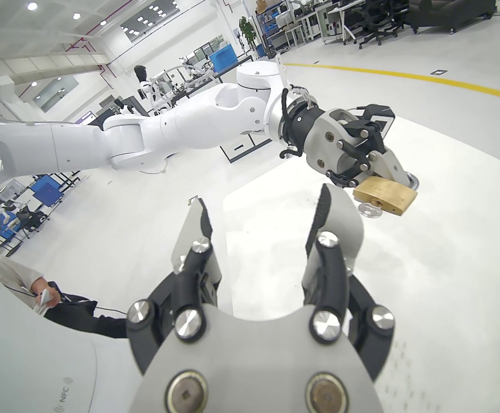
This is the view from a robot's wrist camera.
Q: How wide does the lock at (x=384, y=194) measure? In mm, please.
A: 28 millimetres
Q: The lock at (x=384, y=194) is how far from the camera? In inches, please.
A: 6.6 inches
